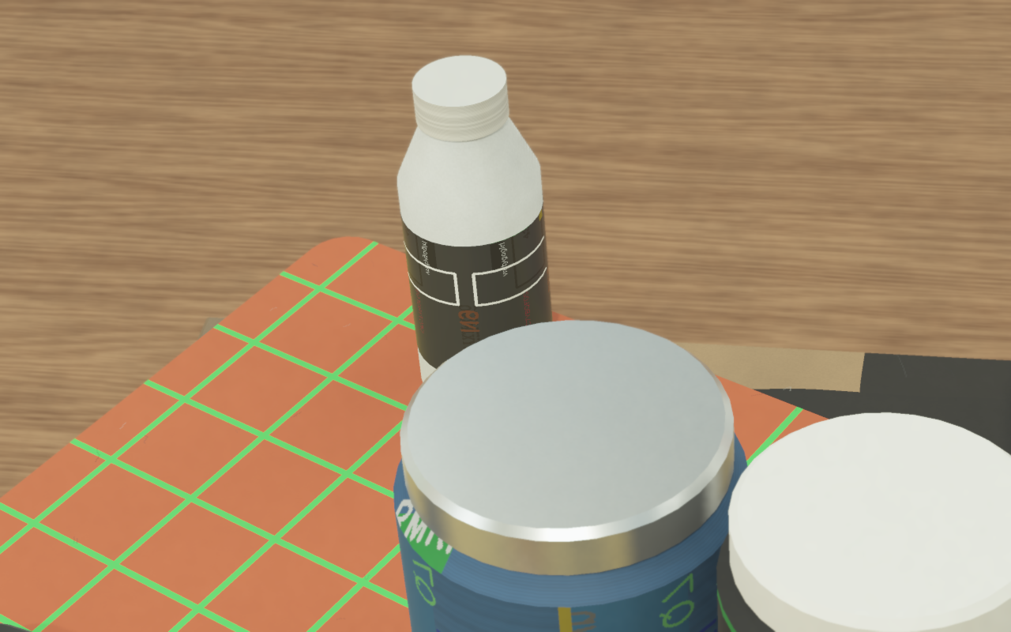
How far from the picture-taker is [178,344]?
2090 mm

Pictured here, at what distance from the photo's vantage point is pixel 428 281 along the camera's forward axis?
761 mm

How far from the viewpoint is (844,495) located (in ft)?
1.71

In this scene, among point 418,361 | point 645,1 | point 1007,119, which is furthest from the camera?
point 645,1

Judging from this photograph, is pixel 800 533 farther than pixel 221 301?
No

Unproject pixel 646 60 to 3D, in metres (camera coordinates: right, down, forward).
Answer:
(0.147, -0.266, 2.409)

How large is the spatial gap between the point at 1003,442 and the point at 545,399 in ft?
0.79

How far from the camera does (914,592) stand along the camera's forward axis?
495 millimetres

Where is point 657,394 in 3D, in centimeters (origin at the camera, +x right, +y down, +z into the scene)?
(3.8, 1.9, 57.1)

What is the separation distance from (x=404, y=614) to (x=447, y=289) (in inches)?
4.33

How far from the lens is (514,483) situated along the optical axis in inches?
21.63

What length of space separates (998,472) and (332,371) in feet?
1.10

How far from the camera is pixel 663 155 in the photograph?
89.35 inches

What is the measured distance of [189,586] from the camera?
73.2 cm

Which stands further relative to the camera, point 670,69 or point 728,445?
point 670,69

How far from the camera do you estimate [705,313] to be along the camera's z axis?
206.9 centimetres

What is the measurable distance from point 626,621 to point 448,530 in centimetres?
4.7
